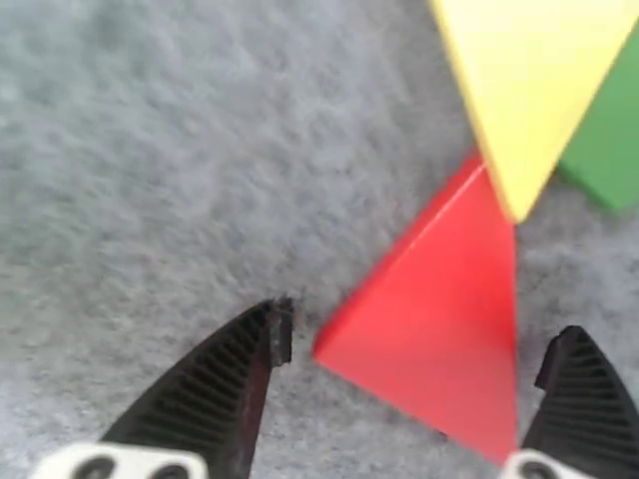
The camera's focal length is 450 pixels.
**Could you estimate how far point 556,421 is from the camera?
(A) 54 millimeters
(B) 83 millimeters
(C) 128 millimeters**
B

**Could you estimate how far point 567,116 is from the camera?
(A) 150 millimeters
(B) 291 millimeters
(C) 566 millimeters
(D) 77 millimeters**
D

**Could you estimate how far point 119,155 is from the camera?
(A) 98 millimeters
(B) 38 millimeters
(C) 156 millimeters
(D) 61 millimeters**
A

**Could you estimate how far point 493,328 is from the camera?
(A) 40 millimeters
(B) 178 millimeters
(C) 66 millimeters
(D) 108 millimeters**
D

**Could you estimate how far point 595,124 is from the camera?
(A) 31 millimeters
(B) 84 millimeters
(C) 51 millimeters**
B

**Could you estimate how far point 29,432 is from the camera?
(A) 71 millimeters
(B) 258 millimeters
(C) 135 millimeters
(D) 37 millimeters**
C

